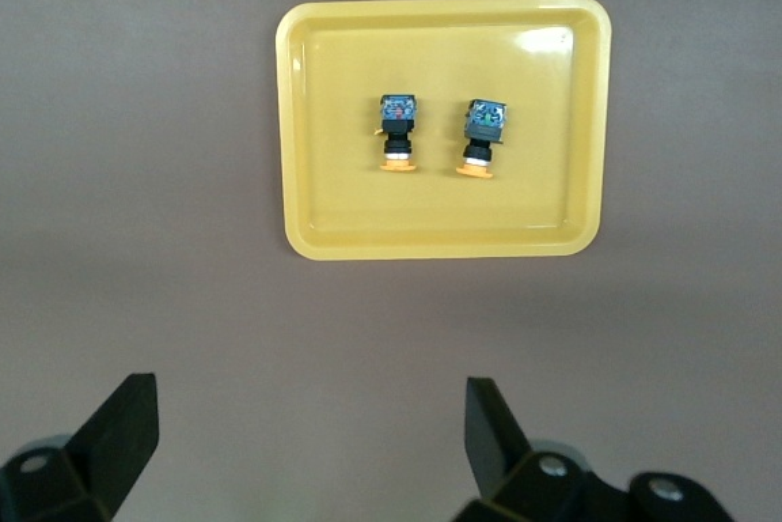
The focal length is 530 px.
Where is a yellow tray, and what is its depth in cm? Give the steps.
Location: (532, 53)
Opposite edges: (281, 132), (604, 124)
Size in pixels = sqrt((604 - 281)^2 + (132 - 124)^2) = 323 px
True size ≈ 32.9 cm
Depth = focal length * true size / size in pixels = 530 * 32.9 / 323 = 54.0 cm
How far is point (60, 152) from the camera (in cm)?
57.7
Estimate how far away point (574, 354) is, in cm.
60.0
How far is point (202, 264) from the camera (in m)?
0.595
